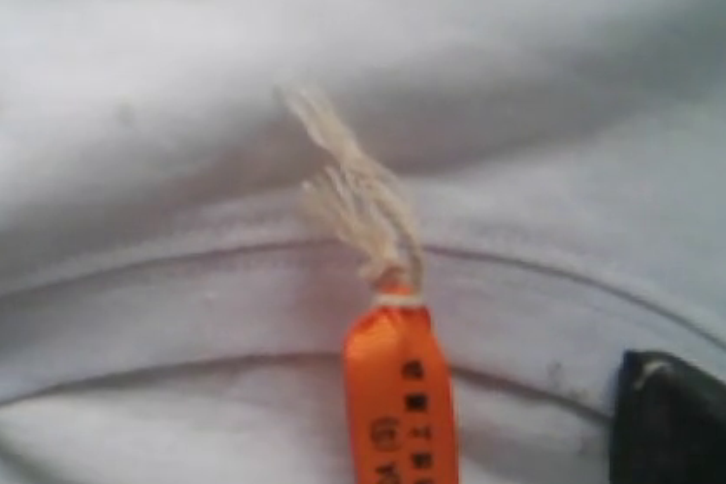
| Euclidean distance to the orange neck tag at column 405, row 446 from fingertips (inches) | 0.7 |
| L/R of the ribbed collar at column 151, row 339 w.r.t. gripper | left |
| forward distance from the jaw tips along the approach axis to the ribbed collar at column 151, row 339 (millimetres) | 6 |
